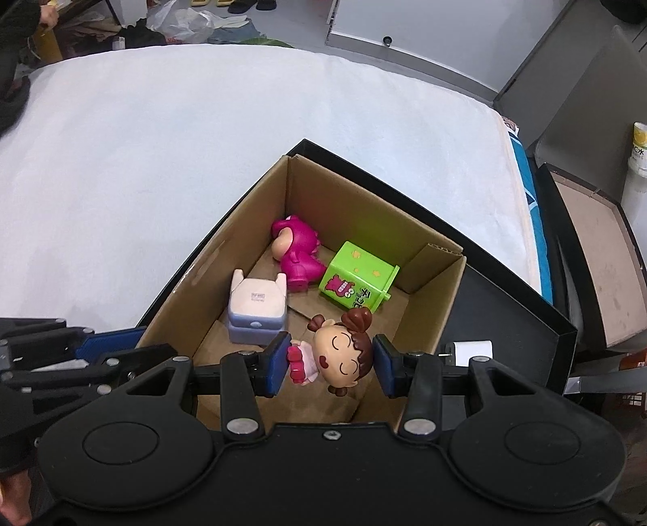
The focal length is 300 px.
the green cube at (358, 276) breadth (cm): 5.5
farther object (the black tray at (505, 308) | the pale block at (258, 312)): black tray
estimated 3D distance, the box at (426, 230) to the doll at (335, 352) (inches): 5.1
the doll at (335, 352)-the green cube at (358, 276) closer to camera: doll
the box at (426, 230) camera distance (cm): 21.4
